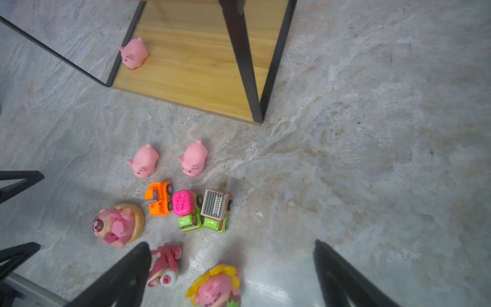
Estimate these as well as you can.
| the orange car @ (159, 192) left-right relation to gripper | left |
| the pale pink rubbery pig @ (191, 161) depth from viewpoint | 23 cm |
| the orange car @ (159, 192) along-axis offset from fingertips | 13 cm |
| the pale pink rubbery pig @ (191, 161) left-right relation to gripper | left |
